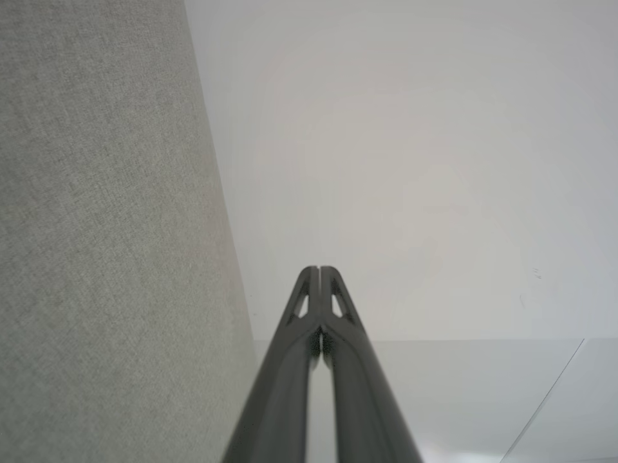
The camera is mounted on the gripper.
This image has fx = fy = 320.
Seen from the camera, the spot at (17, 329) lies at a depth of 138 mm.
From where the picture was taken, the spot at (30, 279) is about 143 mm away.
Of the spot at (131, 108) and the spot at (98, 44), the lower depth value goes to the spot at (98, 44).
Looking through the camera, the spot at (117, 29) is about 195 mm away.
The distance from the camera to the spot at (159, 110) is 242 mm.
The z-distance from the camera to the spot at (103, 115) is 184 mm.
